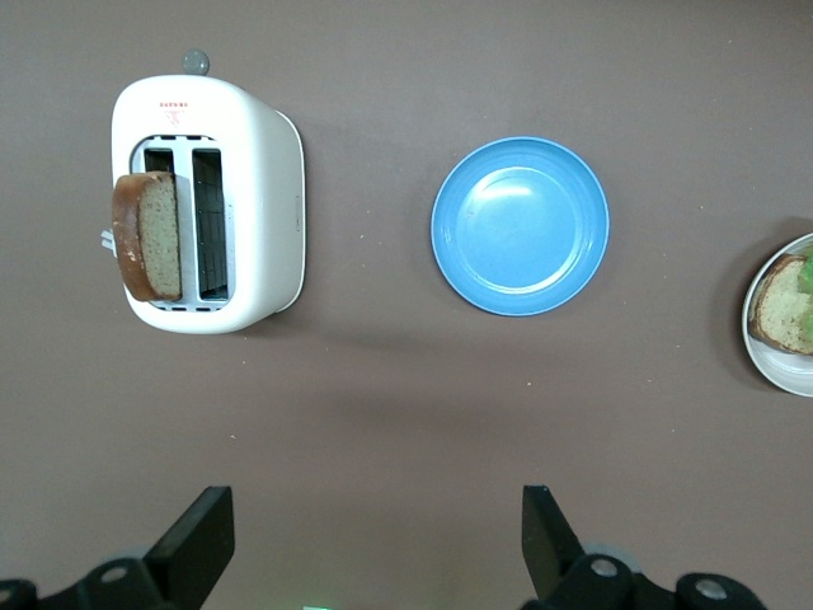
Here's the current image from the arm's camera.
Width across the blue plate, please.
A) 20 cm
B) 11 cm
A)
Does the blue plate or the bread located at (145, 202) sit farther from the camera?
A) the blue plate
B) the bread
A)
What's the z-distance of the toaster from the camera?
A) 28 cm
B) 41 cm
B)
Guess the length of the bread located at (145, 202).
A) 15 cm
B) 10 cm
B)
